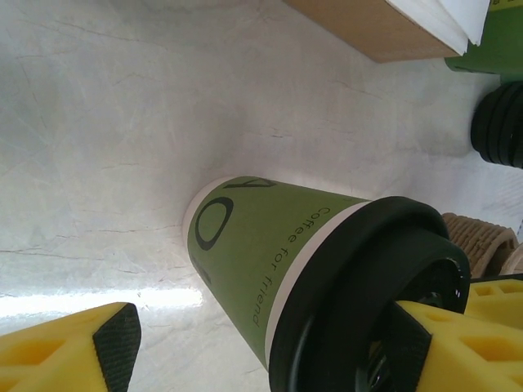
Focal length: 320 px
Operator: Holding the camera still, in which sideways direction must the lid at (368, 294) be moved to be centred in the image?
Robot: left
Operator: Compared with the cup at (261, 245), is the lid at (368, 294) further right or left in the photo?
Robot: right
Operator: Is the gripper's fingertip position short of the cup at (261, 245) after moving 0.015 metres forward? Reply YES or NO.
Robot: YES
